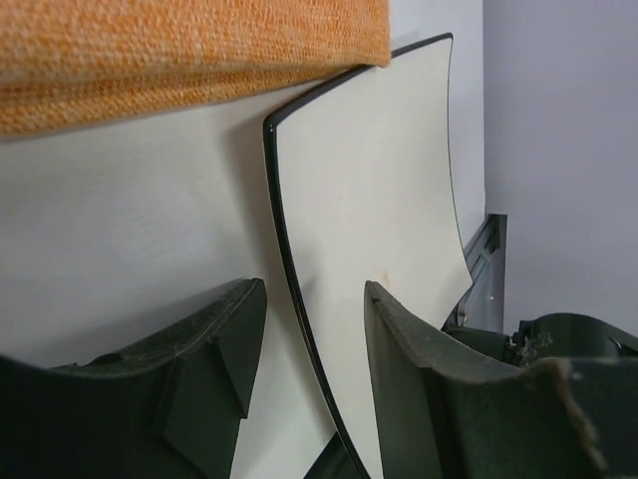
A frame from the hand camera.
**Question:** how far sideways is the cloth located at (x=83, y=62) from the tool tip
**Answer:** 0.042 meters to the left

